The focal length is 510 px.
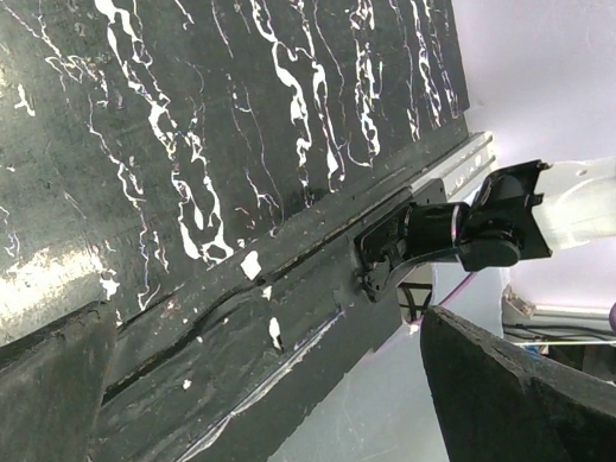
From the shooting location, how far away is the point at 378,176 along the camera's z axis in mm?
531

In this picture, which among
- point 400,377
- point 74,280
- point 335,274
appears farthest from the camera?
point 400,377

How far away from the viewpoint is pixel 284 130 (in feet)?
1.368

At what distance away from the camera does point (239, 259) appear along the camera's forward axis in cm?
37.6

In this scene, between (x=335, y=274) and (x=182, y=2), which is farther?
(x=335, y=274)

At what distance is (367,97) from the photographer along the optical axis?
520 mm

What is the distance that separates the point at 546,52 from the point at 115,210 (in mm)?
605

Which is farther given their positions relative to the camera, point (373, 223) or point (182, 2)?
point (373, 223)

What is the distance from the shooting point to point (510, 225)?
46.0 cm

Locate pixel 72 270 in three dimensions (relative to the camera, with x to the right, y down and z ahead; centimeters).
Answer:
(-12.9, 2.1, 27.2)

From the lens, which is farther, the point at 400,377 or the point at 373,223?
the point at 400,377

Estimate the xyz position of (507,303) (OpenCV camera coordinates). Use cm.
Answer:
(30.9, 11.4, 81.3)

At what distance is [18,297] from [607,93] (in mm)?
692

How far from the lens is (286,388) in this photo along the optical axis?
1.324ft

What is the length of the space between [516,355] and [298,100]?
0.358 meters

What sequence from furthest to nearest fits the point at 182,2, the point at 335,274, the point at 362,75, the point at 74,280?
the point at 362,75 → the point at 335,274 → the point at 182,2 → the point at 74,280

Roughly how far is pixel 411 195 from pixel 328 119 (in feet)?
0.532

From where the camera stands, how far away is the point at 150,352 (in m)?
0.313

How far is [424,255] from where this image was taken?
53.3cm

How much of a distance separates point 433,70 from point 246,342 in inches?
17.07

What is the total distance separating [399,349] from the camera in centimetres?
55.2

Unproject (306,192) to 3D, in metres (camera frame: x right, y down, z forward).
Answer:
(-0.002, -0.031, 0.437)

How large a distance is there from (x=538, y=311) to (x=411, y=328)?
336 millimetres
